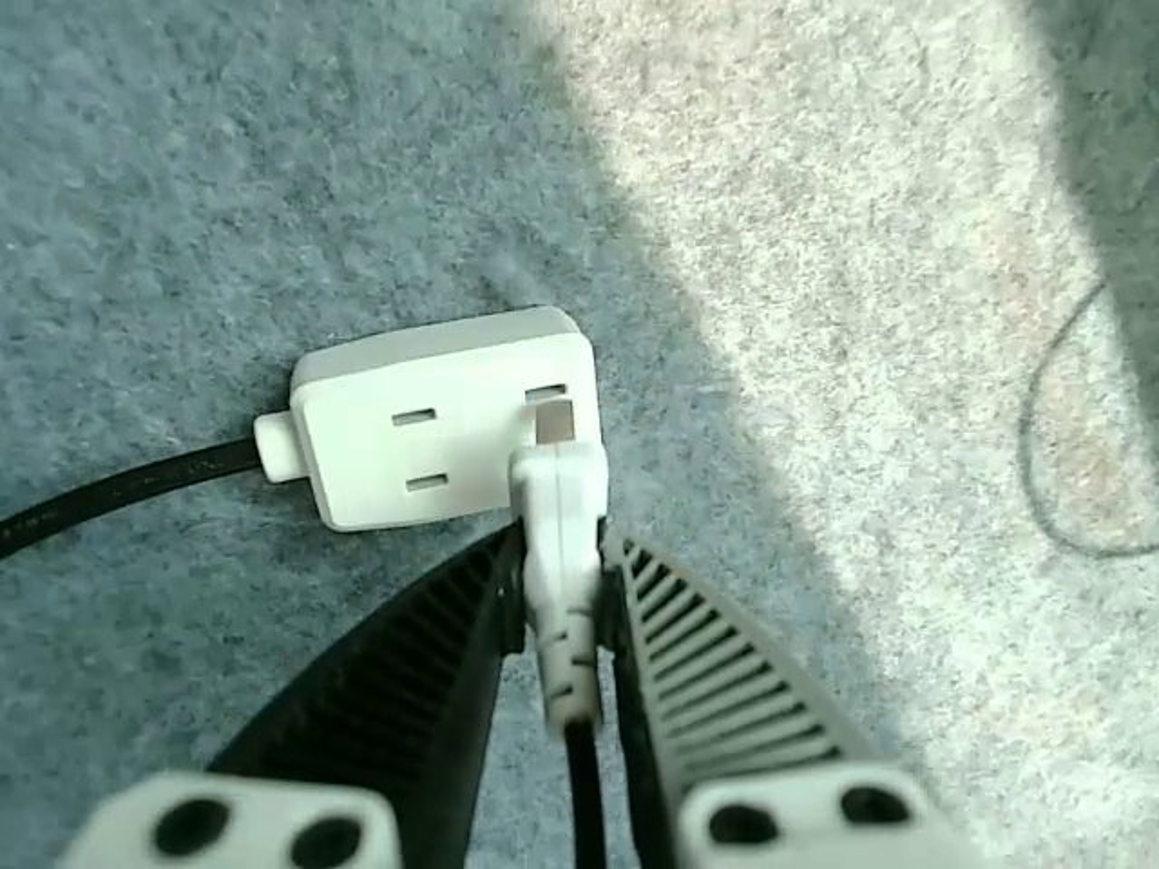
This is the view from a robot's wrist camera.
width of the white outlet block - 3.4 cm.
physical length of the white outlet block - 5.8 cm.
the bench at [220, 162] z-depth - 12.9 cm.
